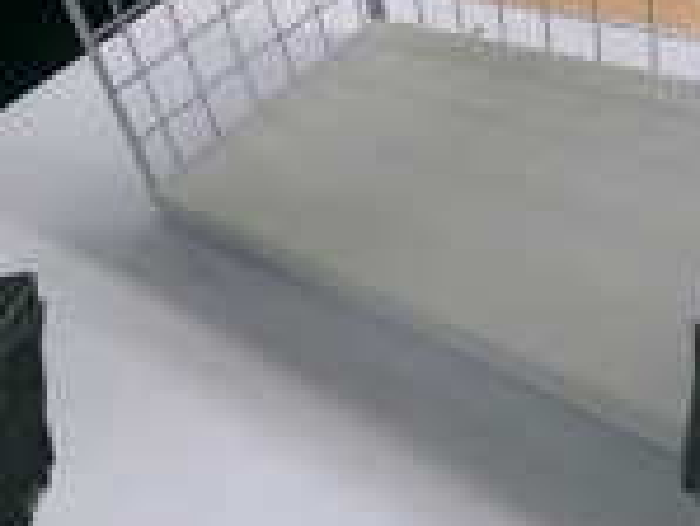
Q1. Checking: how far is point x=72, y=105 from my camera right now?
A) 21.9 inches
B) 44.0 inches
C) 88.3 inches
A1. A

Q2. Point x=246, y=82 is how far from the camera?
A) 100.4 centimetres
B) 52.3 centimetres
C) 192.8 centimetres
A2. B

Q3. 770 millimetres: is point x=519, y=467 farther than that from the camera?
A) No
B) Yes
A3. A

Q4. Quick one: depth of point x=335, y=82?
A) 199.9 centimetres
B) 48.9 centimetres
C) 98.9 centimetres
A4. B

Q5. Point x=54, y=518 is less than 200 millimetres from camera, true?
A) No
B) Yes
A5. A

